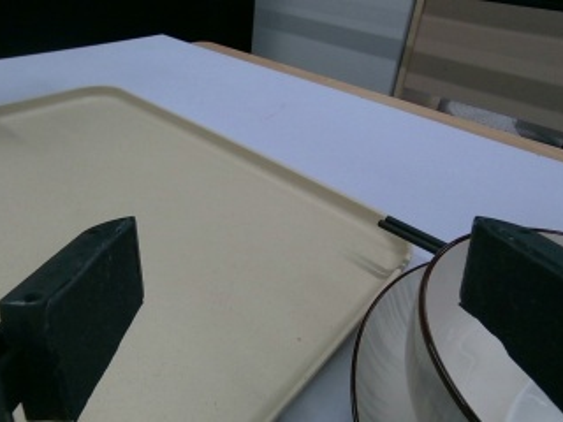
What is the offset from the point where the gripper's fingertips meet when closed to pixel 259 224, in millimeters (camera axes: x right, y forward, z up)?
(-20, 139, -2)

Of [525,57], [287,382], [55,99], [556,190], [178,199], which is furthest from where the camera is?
[525,57]

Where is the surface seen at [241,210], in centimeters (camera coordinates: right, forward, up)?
(-2.7, 26.3, 0.1)

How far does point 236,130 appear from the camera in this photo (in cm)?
37.1

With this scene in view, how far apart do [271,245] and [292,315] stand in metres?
0.055

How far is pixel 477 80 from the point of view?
4.220ft

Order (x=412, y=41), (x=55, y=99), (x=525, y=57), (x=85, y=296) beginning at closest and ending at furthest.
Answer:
(x=85, y=296) → (x=55, y=99) → (x=525, y=57) → (x=412, y=41)

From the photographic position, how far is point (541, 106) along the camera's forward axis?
119.3cm

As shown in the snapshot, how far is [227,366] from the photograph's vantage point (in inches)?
6.60

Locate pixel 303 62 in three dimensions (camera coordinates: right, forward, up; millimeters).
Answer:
(94, 1659, 645)

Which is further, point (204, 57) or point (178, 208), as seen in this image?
point (204, 57)

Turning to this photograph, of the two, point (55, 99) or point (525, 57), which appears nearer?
point (55, 99)

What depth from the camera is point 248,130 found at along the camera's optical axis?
0.373 metres

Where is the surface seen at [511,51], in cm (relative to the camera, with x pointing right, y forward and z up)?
(70.8, 119.6, 49.2)

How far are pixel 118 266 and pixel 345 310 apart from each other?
142mm

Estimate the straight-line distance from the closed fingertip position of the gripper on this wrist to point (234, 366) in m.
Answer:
0.087

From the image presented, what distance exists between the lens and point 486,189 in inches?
12.42

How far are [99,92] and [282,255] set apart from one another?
0.315 metres

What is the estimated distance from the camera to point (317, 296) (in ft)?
0.671

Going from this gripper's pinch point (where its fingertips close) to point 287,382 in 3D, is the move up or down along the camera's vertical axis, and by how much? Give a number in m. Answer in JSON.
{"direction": "down", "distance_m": 0.067}

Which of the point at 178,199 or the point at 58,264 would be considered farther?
the point at 178,199

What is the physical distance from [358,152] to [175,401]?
0.263 m

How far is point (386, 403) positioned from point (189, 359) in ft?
0.276

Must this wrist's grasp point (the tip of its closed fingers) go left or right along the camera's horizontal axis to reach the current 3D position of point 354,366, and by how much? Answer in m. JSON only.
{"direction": "right", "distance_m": 0.022}

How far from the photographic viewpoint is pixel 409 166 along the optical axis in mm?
338

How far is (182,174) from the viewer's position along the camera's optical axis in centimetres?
29.5
